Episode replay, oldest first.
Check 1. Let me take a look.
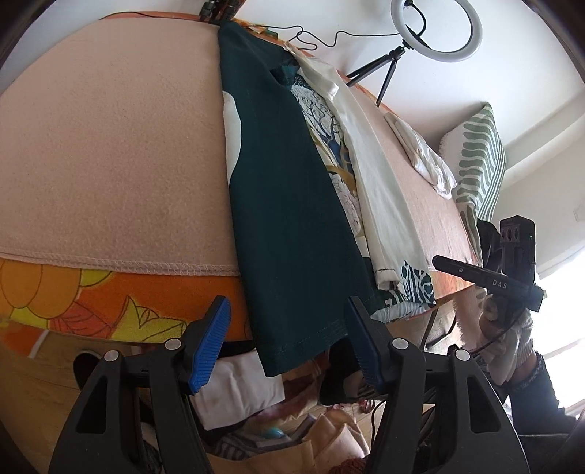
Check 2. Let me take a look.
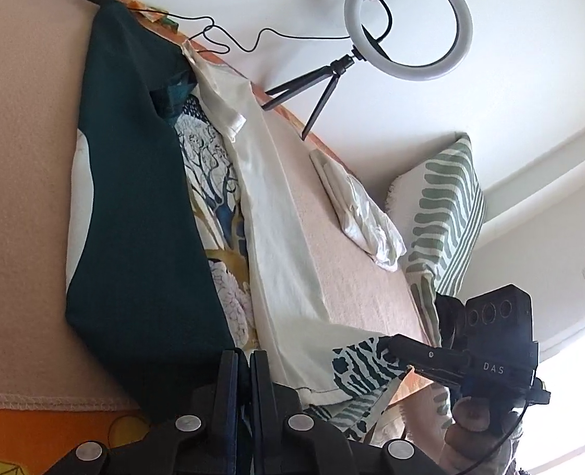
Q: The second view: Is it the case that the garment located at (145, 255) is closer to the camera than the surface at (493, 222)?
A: yes
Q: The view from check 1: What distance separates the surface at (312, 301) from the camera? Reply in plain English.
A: The camera sees the surface at (312, 301) at a depth of 13.9 cm.
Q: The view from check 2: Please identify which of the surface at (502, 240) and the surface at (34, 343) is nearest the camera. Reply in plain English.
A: Between the surface at (502, 240) and the surface at (34, 343), the lens is nearest to the surface at (34, 343).
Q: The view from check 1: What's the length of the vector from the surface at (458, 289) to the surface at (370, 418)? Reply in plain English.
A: Measured in 3D, the distance from the surface at (458, 289) to the surface at (370, 418) is 54.9 cm.
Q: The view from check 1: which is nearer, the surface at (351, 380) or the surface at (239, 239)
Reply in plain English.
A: Between the surface at (351, 380) and the surface at (239, 239), the one that comes first in depth is the surface at (239, 239).
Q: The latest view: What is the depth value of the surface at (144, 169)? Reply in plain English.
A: The distance between the lens and the surface at (144, 169) is 21.2 cm.
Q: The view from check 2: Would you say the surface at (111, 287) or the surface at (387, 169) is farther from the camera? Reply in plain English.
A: As for the surface at (111, 287) and the surface at (387, 169), the farther away is the surface at (387, 169).
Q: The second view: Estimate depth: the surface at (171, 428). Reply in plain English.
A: The distance between the lens and the surface at (171, 428) is 6.6 cm.
